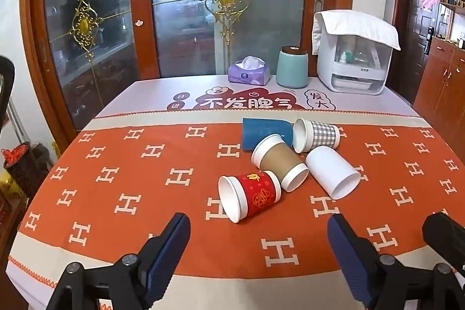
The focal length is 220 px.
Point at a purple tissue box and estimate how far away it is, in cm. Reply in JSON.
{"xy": [249, 72], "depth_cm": 76.0}
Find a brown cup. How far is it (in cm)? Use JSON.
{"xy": [279, 162], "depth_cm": 37.4}
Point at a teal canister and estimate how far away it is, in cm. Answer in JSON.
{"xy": [293, 66], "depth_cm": 72.1}
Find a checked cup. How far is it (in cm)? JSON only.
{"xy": [316, 135], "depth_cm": 44.2}
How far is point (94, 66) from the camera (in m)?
0.84
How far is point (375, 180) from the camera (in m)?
0.42
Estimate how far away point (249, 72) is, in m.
0.76
